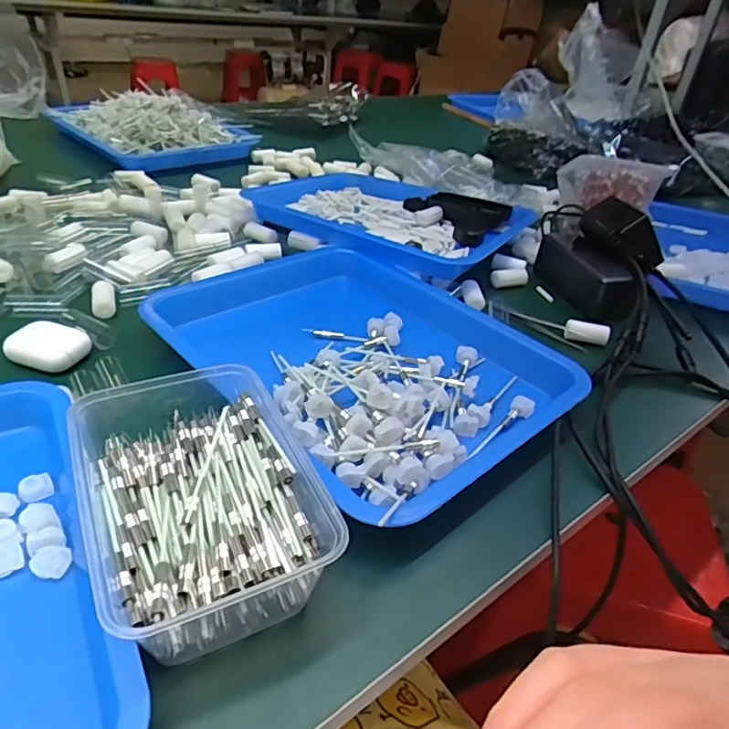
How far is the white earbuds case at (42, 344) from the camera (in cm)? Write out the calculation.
Endpoints: (6, 337), (86, 356)
Actual size ≈ 6.7 cm
Size in the image = √((86 - 6)² + (356 - 337)²) = 82 px
Focal length ≈ 550 px
Depth = focal length × actual size / size in the image = 550 × 6.7 / 82 = 44.9 cm
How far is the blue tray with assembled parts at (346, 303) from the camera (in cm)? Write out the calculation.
Endpoints: (169, 288), (418, 522)
Actual size ≈ 30.9 cm
Size in the image = √((418 - 169)² + (522 - 288)²) = 342 px
Depth = focal length × actual size / size in the image = 550 × 30.9 / 342 = 49.7 cm
